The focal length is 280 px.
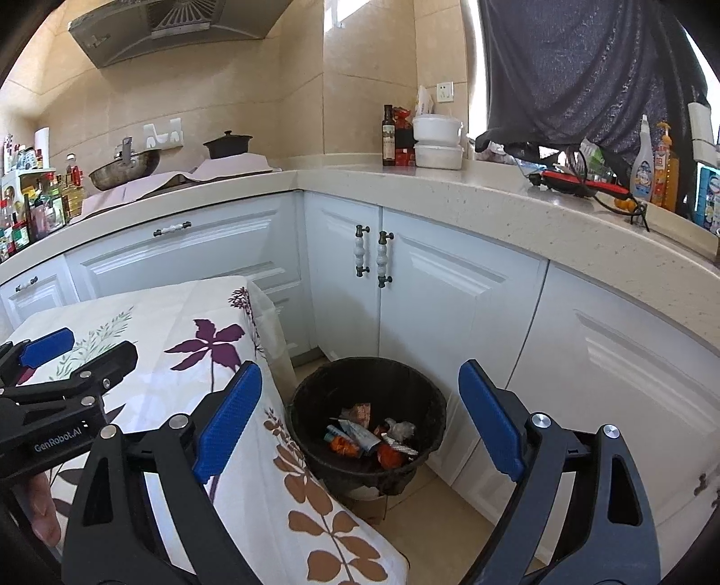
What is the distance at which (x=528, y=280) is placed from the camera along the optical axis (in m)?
0.315

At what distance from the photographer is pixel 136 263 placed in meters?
0.605

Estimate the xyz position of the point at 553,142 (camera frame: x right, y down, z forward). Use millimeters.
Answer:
(586, -451, 608)

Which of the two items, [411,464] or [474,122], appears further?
[474,122]

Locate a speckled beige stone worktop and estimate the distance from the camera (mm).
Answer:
(450, 193), 349 mm

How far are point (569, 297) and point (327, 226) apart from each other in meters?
0.626

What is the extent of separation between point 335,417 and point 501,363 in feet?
1.196

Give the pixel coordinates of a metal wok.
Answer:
(124, 168)

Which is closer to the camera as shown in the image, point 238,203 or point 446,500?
point 446,500

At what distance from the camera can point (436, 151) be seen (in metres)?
0.822

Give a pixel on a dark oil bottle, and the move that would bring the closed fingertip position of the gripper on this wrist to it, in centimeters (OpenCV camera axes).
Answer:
(388,135), offset (9.5, -58.5, 74.1)

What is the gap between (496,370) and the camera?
0.394m

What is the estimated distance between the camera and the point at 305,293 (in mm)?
986

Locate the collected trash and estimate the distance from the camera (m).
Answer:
[369,439], 0.483 m

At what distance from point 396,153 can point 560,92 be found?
647 millimetres

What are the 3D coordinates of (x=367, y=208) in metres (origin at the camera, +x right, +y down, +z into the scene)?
(0.014, -0.172, 0.568)

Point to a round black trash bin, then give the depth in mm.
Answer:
[311, 396], 510 mm

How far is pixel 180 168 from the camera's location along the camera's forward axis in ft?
3.212

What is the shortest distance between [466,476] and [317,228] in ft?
2.567

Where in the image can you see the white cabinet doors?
(432, 315)

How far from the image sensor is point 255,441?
252 mm

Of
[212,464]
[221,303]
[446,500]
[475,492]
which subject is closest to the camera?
[212,464]

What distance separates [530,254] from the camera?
30.2cm
